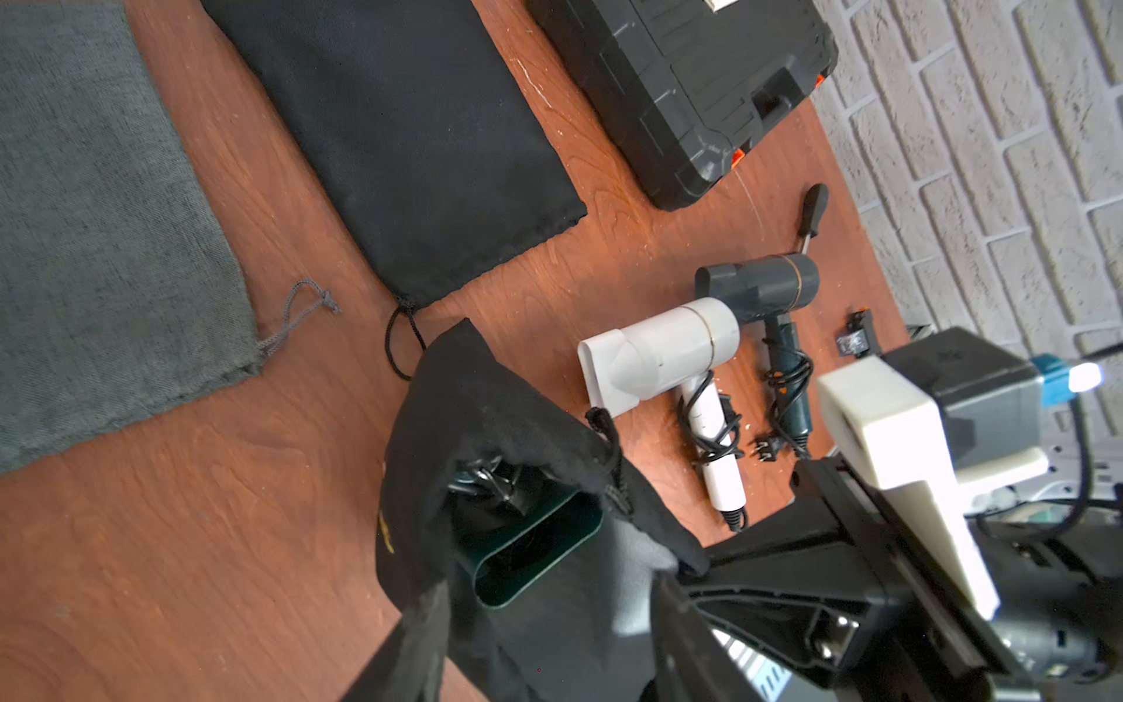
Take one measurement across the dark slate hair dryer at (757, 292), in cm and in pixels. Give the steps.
Actual size: about 6.0 cm
Opposite edges: (752, 260), (762, 318)
Apparent size = sqrt((762 - 752)^2 + (318 - 260)^2) = 59 px
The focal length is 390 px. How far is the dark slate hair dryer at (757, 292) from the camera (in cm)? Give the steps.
Depth = focal length * actual size / apparent size = 390 * 6.0 / 59 = 39.7 cm
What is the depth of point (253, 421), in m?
0.259
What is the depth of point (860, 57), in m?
0.590
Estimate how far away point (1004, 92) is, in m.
0.506
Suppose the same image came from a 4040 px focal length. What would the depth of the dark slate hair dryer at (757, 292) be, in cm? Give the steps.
Depth = focal length * actual size / apparent size = 4040 * 6.0 / 59 = 410.8 cm
